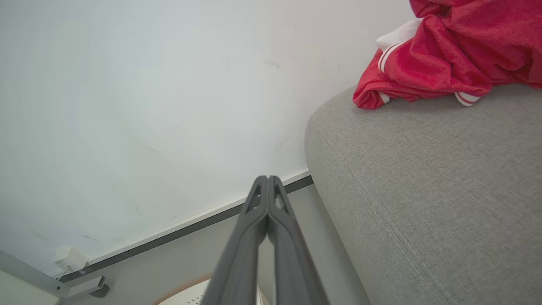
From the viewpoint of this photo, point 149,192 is 0.711 m away.
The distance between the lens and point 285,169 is 0.722 m.
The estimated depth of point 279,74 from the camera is 0.546 m.
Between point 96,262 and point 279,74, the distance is 1.065 m.
